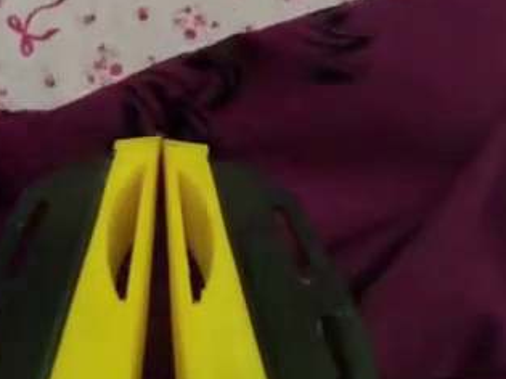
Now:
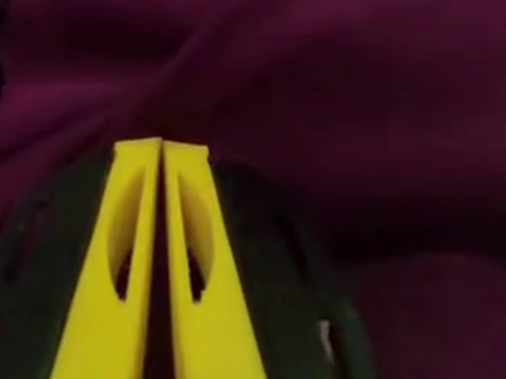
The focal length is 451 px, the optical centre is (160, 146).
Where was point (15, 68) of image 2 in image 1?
[241, 147]
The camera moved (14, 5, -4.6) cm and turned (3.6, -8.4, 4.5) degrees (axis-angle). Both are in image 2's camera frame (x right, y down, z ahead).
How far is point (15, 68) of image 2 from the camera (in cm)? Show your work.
In image 1: (241, 147)
Lens distortion: too large to triangulate
Depth by eye ≈ 23.1 cm
